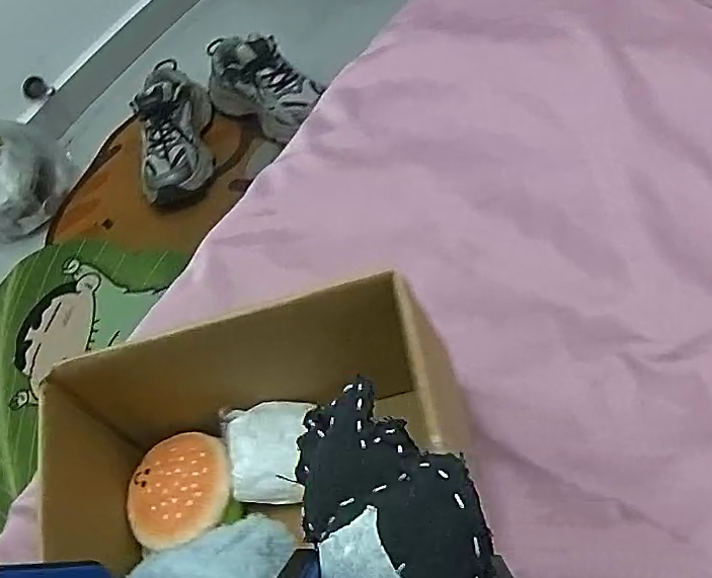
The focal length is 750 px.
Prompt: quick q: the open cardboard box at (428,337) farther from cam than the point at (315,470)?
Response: Yes

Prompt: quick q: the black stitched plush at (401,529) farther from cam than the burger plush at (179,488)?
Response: No

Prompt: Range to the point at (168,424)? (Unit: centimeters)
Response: 33.3 centimeters or so.

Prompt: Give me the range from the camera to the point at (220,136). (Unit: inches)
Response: Approximately 47.0 inches.

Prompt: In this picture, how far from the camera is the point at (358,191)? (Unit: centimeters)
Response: Its depth is about 42.2 centimeters.

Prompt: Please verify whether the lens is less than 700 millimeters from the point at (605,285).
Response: Yes

